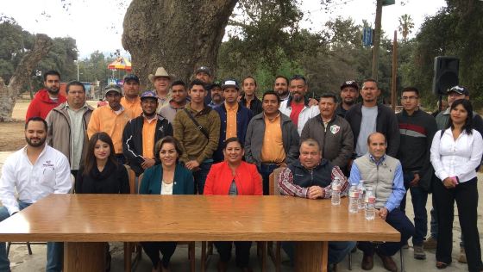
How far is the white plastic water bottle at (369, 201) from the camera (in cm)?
342.4
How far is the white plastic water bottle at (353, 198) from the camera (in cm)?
362.3
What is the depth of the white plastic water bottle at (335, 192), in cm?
387.6
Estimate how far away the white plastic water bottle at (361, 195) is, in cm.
374.0
